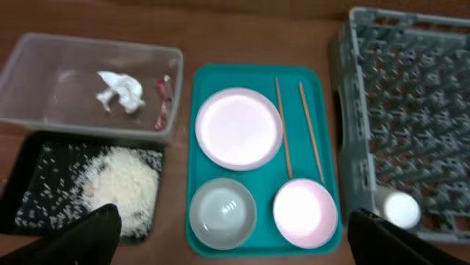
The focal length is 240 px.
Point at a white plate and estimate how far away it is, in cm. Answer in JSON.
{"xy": [239, 122], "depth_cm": 53.2}
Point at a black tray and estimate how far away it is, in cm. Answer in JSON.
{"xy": [25, 180], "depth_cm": 45.5}
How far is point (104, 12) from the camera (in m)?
0.612
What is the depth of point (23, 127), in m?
0.448
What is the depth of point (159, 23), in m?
0.613
